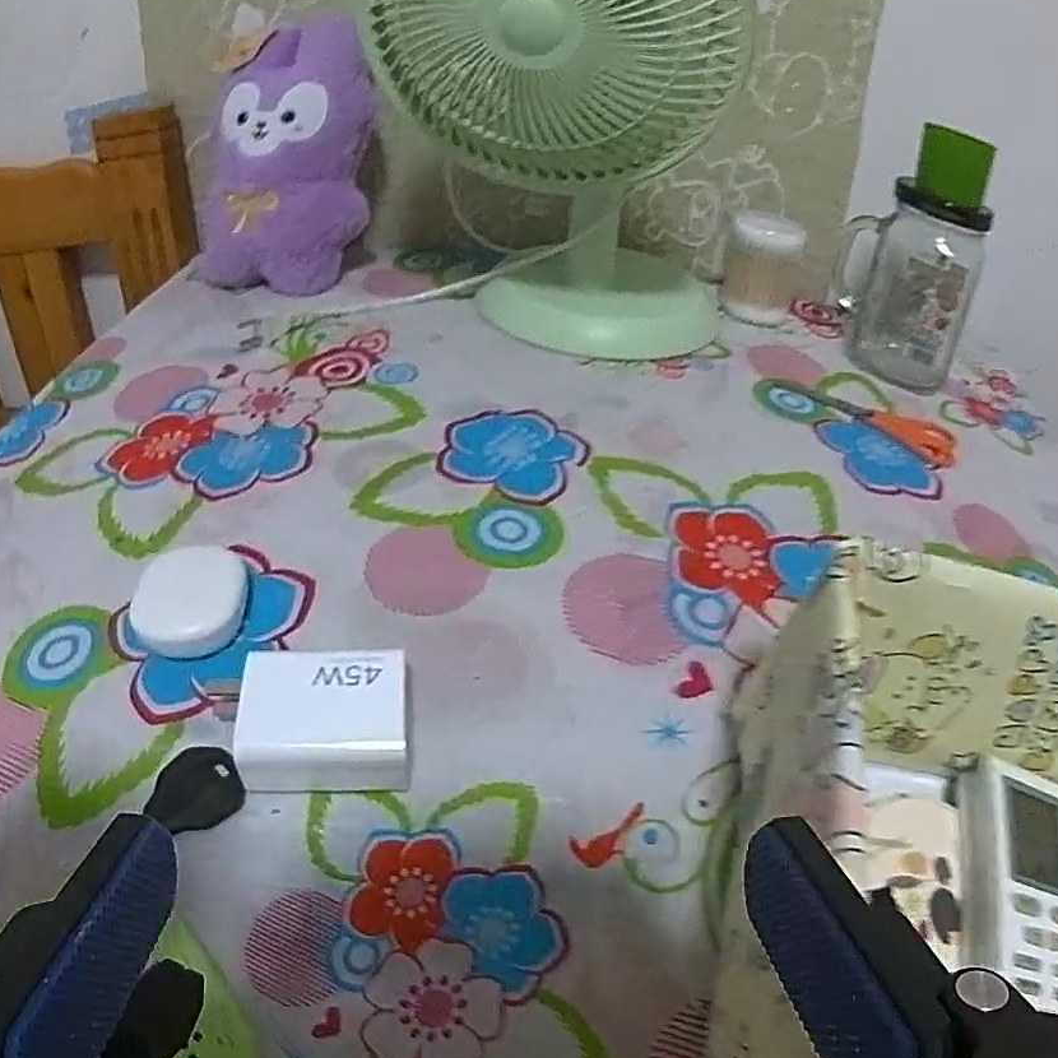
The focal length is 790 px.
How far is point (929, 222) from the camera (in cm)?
39.0
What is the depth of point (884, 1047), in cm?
6.5
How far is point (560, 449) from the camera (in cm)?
39.6
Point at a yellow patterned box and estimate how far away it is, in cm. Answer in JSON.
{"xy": [1039, 658], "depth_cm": 19.3}
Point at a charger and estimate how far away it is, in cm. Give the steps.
Pixel: (323, 719)
Edges: (233, 723), (408, 721)
Size in pixels = √((408 - 233)² + (723 - 721)²) = 175 px
Actual size ≈ 5.6 cm
Depth = focal length · actual size / size in pixels = 790 · 5.6 / 175 = 25.3 cm
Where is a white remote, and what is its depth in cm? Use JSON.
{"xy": [1033, 885], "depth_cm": 18.4}
